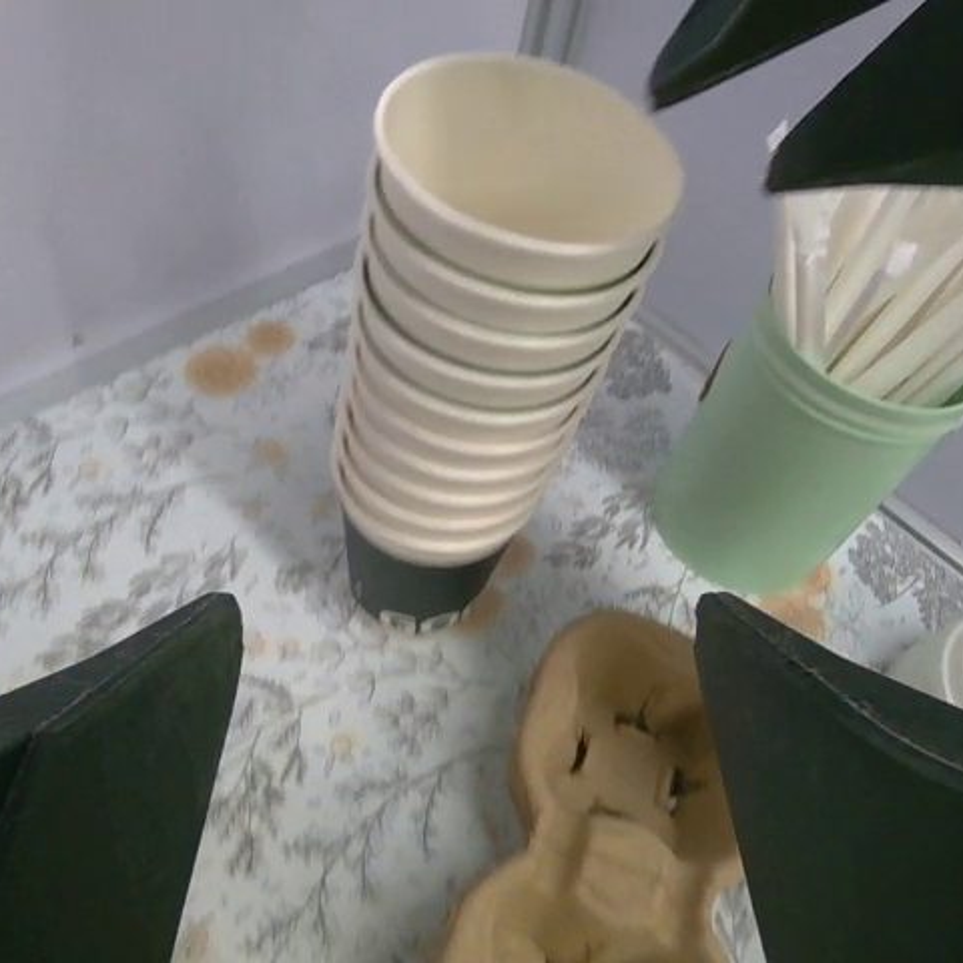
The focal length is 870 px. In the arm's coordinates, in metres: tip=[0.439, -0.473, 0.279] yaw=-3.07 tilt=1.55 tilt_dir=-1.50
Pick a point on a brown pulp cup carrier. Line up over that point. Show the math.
Brown pulp cup carrier: pixel (600, 897)
Going straight down, the gripper lands at: (361, 931)
Gap right in the image ≈ 0.081 m
Gap up in the image ≈ 0.001 m
Image right, in the arm's axes = (cos(yaw), sin(yaw)) = (cos(-3.07), sin(-3.07)) = (-0.997, -0.072)
Image up, in the arm's axes = (-sin(yaw), cos(yaw)) = (0.072, -0.997)
Move = gap right * image right + gap up * image up = 0.081 * (-0.997, -0.072) + 0.001 * (0.072, -0.997) = (-0.081, -0.007) m
New position = tip + move = (0.439, -0.473) + (-0.081, -0.007) = (0.358, -0.480) m
Length of the move = sqrt((-0.081)^2 + (-0.007)^2) = 0.081 m
Lined up to begin with (within 0.02 m)? 0.081 >= 0.02, so no
